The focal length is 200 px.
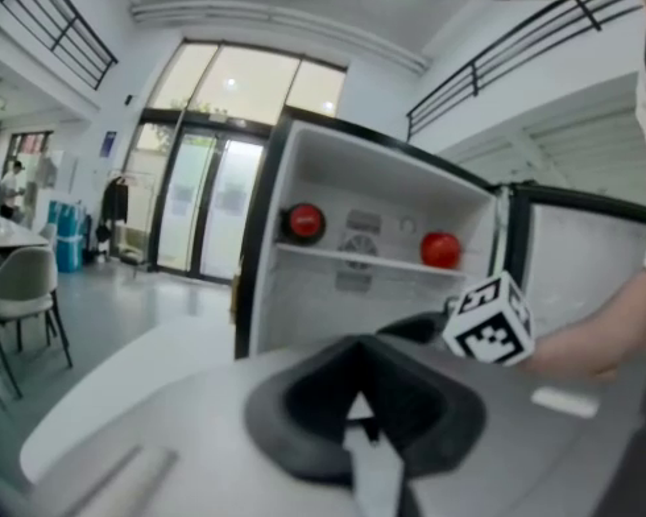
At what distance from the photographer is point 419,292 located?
0.47m

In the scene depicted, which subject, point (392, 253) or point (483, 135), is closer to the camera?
point (392, 253)

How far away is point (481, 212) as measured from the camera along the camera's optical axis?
29.7 cm

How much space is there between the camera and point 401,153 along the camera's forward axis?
241 mm

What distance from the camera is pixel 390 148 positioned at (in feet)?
0.78

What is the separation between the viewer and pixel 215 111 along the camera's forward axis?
265.8 centimetres

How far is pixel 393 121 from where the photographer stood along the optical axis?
2.78m

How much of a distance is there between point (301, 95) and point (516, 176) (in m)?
3.78

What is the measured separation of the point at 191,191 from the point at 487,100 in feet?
13.37

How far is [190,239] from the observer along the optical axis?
2.90 m

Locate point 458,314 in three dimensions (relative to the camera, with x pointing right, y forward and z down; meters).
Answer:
(0.135, 0.172, 0.061)

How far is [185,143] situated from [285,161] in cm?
376.3

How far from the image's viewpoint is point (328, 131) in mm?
226

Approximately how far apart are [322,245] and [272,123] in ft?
10.90

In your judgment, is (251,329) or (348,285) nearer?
(251,329)

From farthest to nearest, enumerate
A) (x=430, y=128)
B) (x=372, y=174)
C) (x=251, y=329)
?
(x=430, y=128) > (x=372, y=174) > (x=251, y=329)

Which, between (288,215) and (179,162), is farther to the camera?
(179,162)

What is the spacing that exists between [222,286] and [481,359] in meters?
3.39

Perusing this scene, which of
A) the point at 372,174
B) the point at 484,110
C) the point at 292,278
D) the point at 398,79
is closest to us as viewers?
the point at 372,174

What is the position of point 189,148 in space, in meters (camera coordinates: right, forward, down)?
(-2.242, 2.722, -1.707)

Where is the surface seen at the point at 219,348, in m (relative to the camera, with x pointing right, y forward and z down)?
(-0.274, 0.490, 0.238)

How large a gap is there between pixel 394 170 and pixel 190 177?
3.54 meters

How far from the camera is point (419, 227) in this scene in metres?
0.48
